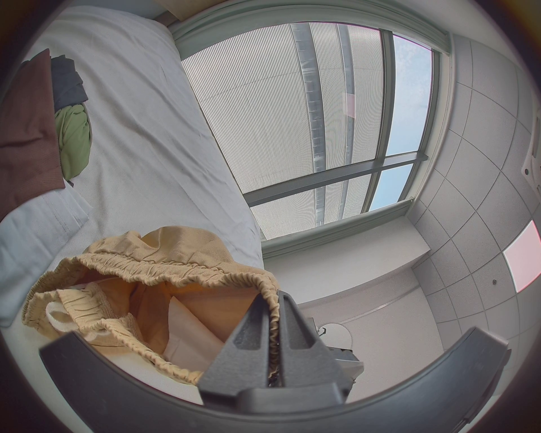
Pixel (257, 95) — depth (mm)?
898 mm

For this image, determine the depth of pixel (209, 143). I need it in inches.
32.7 in

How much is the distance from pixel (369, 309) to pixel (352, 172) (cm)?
225.2 cm

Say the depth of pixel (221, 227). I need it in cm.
70.8 cm

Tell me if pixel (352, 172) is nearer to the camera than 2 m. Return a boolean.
True

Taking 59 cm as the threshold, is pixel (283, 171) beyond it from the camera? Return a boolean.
True

